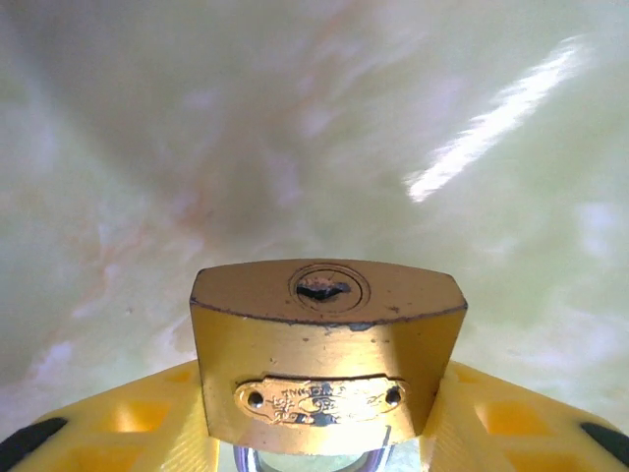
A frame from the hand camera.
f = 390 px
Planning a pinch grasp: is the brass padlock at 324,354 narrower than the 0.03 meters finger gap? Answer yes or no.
no
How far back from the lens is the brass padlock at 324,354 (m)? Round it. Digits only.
0.07
